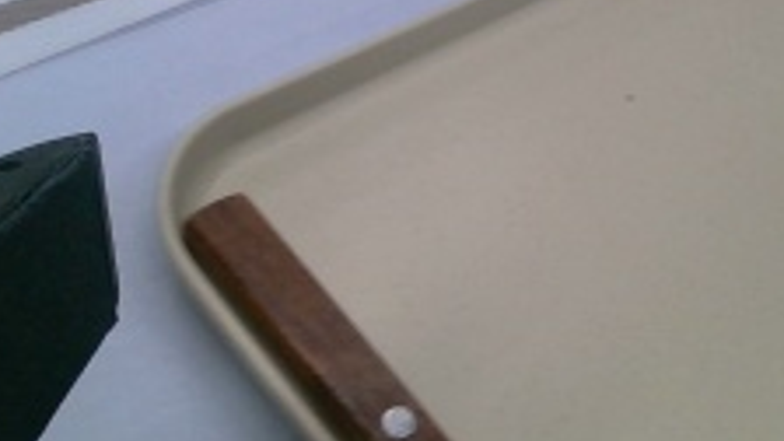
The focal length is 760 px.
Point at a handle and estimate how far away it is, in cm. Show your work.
Pixel: (355, 386)
Opposite edges: (328, 426), (393, 373)
Size in the image = sqrt((393 - 328)^2 + (426 - 373)^2) = 84 px
Actual size ≈ 1.5 cm
Distance from the camera = focal length * actual size / size in the image = 760 * 1.5 / 84 = 13.6 cm
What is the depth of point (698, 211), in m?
0.210
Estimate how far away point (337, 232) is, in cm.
18.0
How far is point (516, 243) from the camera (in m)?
0.190
